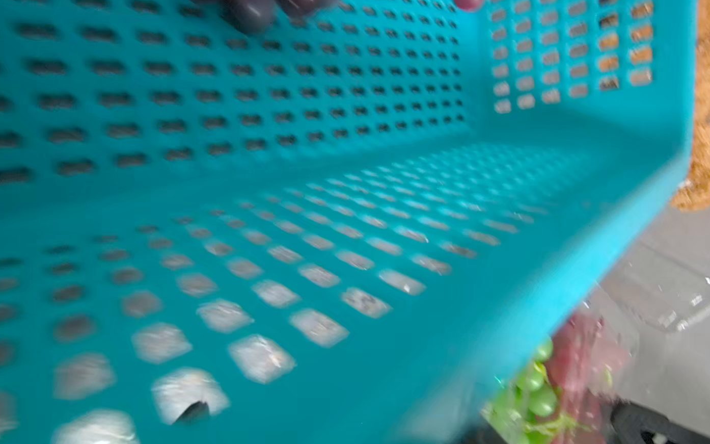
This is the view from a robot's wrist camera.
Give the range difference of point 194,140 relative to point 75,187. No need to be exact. 1 inch
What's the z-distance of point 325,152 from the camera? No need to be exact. 7 inches
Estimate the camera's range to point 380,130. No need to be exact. 8 inches
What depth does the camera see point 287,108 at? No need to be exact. 6 inches
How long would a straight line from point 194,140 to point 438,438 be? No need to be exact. 5 inches
